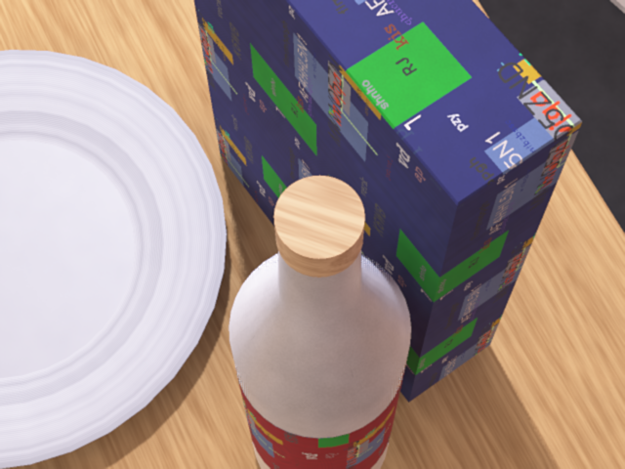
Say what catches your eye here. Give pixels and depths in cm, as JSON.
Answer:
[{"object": "bottle", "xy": [319, 337], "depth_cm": 46.1}]

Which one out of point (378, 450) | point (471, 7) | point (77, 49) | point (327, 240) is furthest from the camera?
point (77, 49)

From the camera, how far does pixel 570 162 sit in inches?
29.34

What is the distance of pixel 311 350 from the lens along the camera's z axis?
0.467 m

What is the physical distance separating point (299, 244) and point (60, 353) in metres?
0.334

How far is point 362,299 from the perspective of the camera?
0.463 meters

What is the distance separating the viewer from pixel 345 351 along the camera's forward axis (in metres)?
0.470

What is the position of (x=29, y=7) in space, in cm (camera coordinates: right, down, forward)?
(-18.3, -14.7, 79.2)

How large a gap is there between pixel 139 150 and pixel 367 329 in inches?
12.11

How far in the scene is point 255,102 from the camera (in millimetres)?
602

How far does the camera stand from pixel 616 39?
5.530ft

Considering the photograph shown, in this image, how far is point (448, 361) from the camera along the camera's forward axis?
2.171 ft

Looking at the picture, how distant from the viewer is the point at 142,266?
71.5 cm

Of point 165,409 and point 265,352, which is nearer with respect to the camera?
point 265,352

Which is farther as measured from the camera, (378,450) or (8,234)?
(8,234)

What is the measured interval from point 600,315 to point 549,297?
0.031 meters

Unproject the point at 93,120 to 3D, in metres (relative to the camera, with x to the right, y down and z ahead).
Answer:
(-0.134, -0.070, 0.747)

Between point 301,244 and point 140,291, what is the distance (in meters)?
0.324
